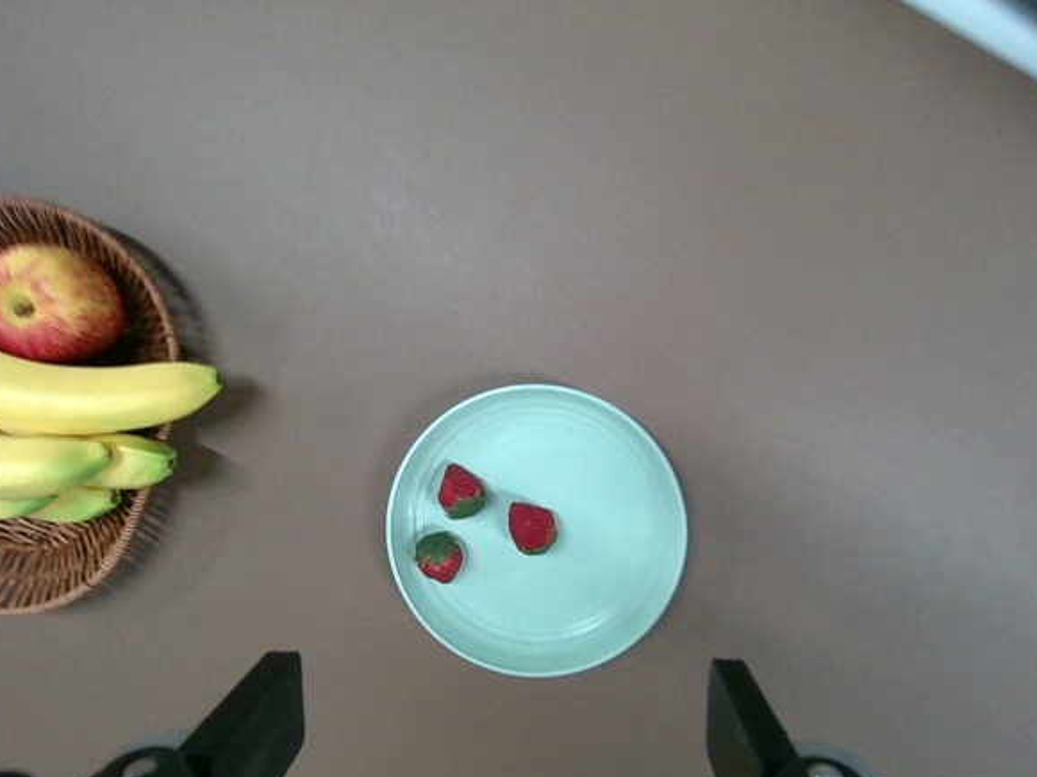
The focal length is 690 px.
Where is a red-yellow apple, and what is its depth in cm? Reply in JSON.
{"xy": [45, 302], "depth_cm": 40.0}
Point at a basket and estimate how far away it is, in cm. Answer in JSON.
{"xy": [56, 561], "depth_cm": 48.3}
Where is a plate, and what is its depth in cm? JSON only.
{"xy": [582, 618], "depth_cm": 48.0}
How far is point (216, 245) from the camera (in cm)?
46.4
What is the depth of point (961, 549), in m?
0.473
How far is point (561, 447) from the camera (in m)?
0.469
